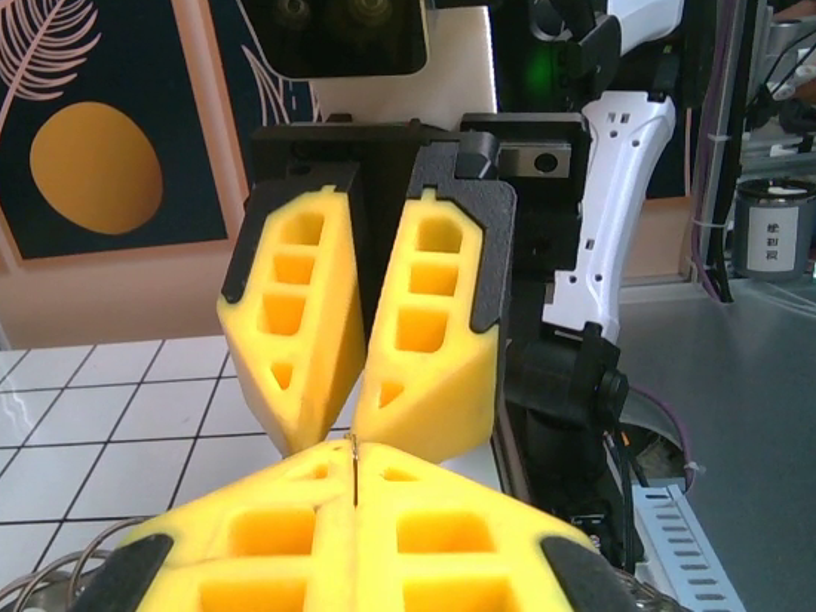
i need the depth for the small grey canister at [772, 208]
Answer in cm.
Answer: Looks like 68.6 centimeters.
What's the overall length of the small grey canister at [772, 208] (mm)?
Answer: I'd put the small grey canister at [772, 208] at 126 millimeters.
